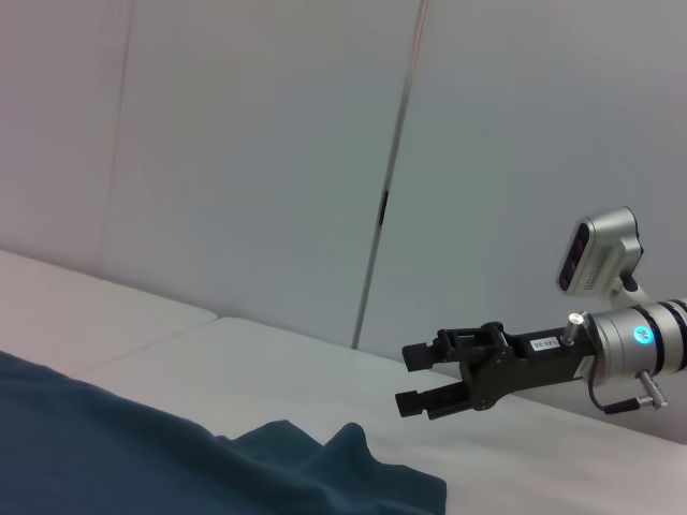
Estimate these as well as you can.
Ranking point x=106, y=255 and point x=313, y=399 by depth, the farther comes out as point x=106, y=255.
Point x=33, y=76 has a depth from the camera of 918 mm.
Point x=544, y=248 appears at a camera distance of 733 mm.
